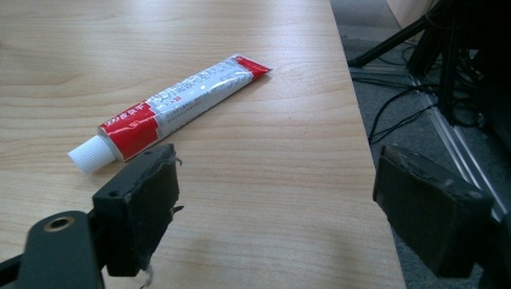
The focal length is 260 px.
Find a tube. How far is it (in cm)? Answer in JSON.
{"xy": [175, 107], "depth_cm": 14.6}
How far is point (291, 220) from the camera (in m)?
0.120
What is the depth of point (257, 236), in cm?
11.5
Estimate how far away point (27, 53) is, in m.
0.209
